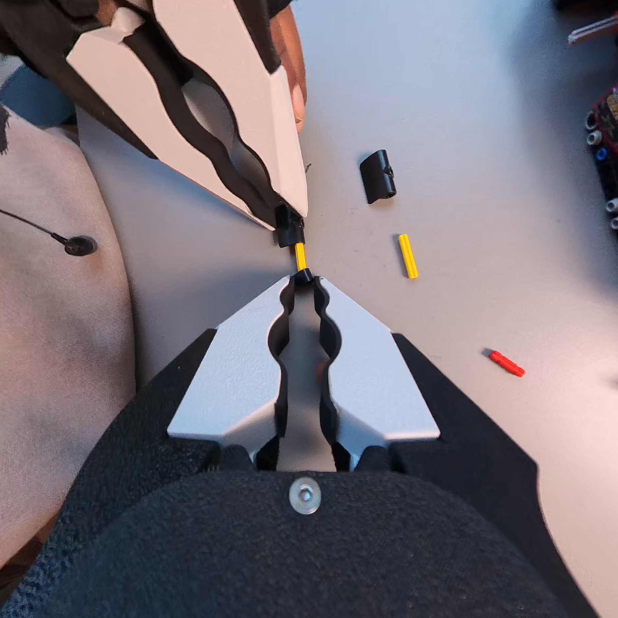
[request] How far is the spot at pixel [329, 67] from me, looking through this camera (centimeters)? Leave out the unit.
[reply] 15.7
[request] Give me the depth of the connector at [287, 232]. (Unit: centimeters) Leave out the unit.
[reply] 15.1
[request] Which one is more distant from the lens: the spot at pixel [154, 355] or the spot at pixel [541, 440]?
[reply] spot at pixel [154, 355]
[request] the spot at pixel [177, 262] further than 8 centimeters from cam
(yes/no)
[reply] Yes
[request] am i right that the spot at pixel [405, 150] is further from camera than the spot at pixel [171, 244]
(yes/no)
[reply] No
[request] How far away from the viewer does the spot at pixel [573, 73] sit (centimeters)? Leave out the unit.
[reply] 12.8
